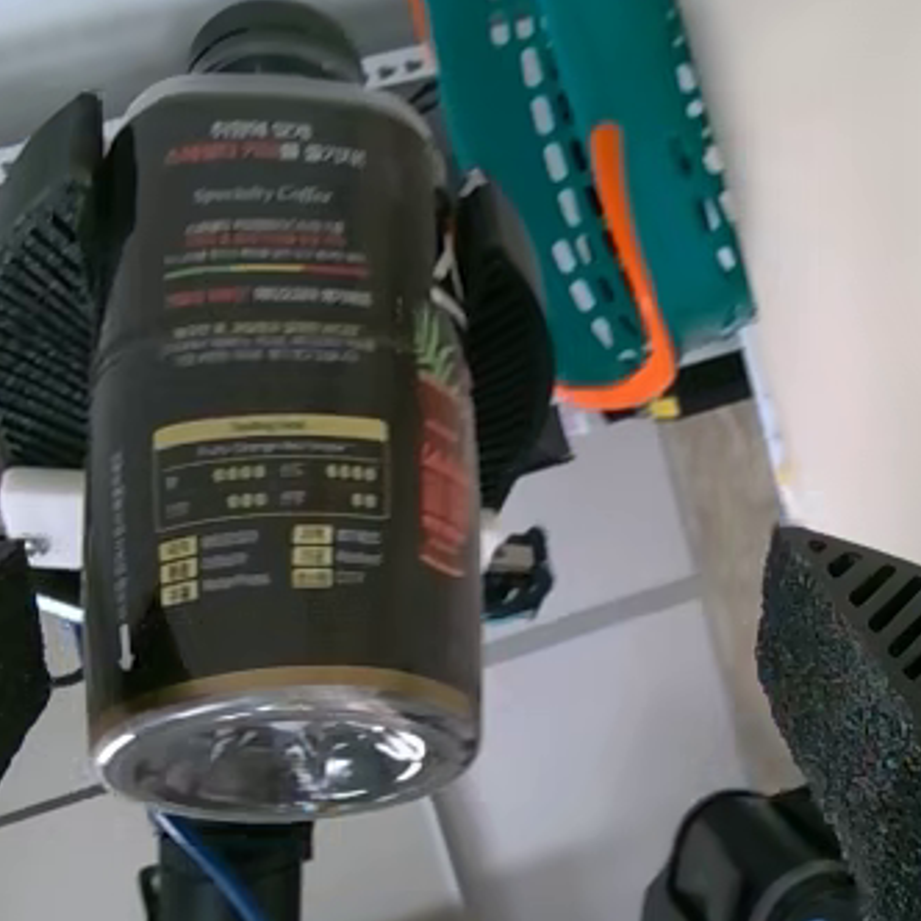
Prompt: Am I right that the bottle at (289, 445) is wider than 0.03 m?
Response: Yes

Prompt: How far away does the bottle at (289, 445) sit from the point where this was shot? Round it.
Response: ~0.16 m

Prompt: Estimate the actual length of the bottle at (289, 445). Round it.
Response: ~0.13 m

